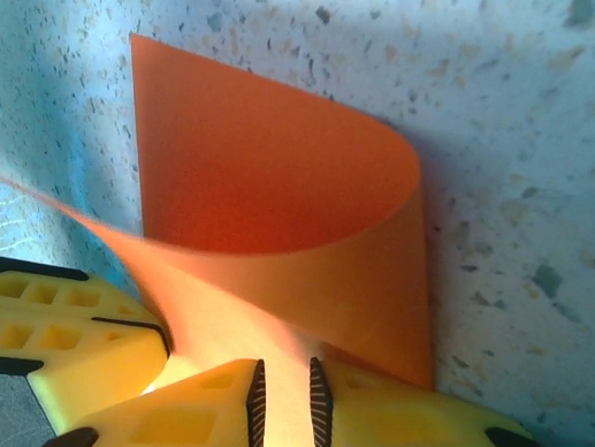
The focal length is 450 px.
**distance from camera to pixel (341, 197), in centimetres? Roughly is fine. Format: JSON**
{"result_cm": 8}

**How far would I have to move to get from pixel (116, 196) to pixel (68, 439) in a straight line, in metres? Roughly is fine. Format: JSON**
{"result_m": 0.10}

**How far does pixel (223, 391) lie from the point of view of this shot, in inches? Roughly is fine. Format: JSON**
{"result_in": 3}

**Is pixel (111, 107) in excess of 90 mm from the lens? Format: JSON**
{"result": true}

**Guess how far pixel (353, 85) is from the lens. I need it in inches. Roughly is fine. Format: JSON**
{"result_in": 3}

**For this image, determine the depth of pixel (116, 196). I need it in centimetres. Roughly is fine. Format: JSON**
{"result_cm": 15}

